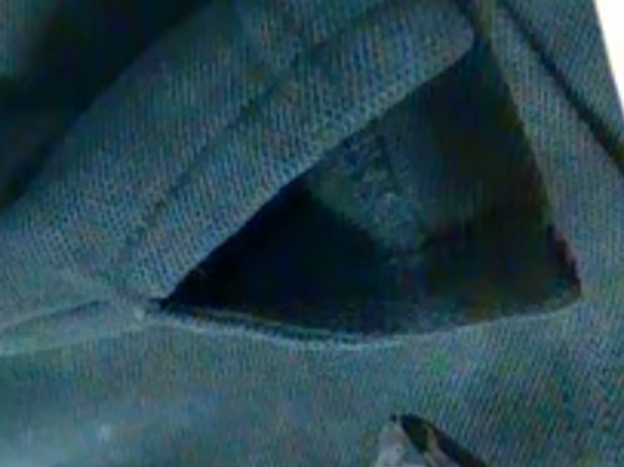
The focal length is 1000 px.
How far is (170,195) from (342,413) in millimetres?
69

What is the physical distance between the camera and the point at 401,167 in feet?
0.392

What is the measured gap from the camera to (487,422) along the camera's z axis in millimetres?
168

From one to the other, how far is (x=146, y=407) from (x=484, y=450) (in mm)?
55

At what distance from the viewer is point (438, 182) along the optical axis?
0.118 m

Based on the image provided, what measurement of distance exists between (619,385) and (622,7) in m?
0.054

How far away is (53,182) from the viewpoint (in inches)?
4.68

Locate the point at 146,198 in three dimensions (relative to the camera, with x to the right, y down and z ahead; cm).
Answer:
(-2.0, -0.4, 11.7)

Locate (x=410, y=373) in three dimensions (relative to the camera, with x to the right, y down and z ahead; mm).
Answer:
(14, 21, 167)

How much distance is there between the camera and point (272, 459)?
180 millimetres

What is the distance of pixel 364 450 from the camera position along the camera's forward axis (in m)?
0.176

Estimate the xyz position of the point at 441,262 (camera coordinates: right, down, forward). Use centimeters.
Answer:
(1.3, 0.3, 11.9)

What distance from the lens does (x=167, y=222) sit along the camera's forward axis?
11.8 centimetres

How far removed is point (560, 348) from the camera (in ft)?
0.523

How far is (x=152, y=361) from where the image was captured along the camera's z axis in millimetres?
171
